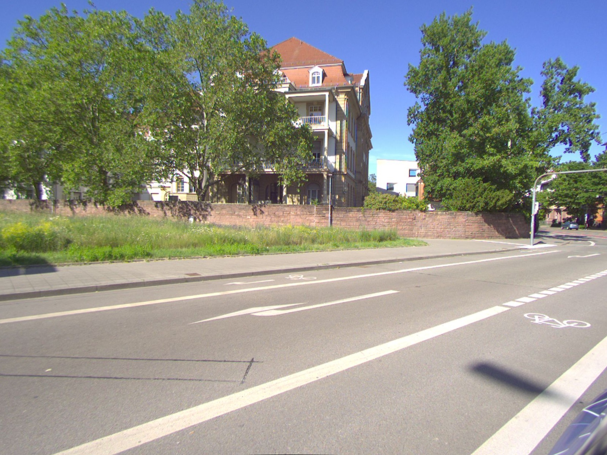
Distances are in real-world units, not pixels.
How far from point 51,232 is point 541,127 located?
117ft

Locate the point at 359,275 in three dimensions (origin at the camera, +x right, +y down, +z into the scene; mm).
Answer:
(1601, 1322, 10890)

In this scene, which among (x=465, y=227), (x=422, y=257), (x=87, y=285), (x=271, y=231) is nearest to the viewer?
(x=87, y=285)

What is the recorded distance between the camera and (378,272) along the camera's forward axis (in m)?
11.7

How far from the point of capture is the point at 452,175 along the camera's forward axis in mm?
40945

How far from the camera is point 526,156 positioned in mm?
33375

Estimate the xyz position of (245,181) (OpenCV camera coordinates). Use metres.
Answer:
(-6.61, -5.00, 42.38)

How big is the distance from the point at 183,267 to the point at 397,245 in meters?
12.8

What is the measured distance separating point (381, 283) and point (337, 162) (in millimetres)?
33865

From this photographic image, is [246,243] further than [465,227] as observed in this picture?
No

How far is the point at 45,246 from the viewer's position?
11.3 m

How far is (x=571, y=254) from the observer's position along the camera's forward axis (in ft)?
64.7

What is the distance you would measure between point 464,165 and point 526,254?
16.3 meters

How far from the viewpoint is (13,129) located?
98.3 ft

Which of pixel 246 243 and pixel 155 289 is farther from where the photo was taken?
pixel 246 243

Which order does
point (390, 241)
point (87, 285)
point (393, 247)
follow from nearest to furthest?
point (87, 285) → point (393, 247) → point (390, 241)

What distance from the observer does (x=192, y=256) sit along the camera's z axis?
1243cm

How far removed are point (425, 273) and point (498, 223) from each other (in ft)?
87.0

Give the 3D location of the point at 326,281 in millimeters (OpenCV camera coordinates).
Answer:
(590, 1329, 9731)

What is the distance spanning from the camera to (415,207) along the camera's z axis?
30861mm

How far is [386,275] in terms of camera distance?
10951mm

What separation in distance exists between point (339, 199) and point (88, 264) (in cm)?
3390

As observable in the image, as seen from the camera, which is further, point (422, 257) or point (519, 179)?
point (519, 179)
